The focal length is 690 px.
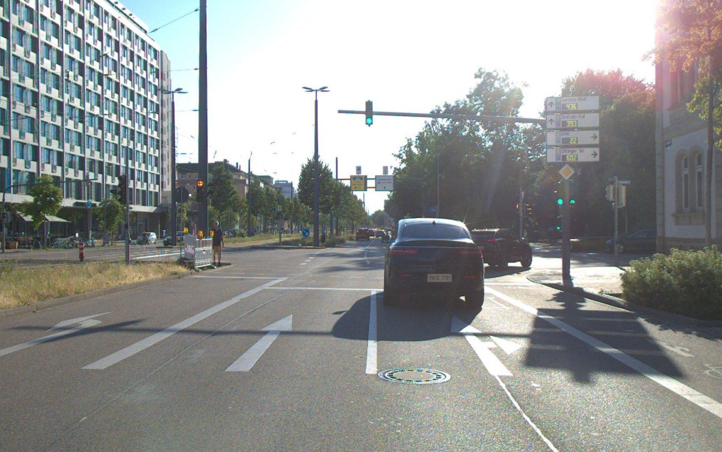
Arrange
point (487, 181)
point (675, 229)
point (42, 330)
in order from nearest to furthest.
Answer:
point (42, 330), point (675, 229), point (487, 181)

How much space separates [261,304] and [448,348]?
19.1 feet

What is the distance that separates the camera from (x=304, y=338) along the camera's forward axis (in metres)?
9.64

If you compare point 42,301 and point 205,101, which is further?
point 205,101

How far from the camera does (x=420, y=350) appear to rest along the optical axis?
29.1ft

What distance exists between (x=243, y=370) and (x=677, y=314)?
8283 millimetres

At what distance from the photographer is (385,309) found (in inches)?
518

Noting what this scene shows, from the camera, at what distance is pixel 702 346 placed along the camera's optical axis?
9.36 m

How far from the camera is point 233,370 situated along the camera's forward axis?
7508 millimetres

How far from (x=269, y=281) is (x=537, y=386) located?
13.7 meters

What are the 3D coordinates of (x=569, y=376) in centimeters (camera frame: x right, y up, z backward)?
(223, -153, -736)

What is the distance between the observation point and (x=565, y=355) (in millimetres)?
8490

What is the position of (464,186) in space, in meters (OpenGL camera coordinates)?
(10.10, 3.64, -66.85)

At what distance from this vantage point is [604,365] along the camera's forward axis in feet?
26.2

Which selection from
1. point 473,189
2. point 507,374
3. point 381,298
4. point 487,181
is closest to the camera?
point 507,374

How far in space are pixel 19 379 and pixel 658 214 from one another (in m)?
24.0

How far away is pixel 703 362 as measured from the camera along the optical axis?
820cm

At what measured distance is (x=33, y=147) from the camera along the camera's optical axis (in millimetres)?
75388

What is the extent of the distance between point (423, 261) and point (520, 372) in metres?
5.21

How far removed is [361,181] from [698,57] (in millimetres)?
65170

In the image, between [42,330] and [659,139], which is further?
[659,139]

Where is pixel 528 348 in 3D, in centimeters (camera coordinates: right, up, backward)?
(223, -155, -913)

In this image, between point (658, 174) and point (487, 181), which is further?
point (487, 181)
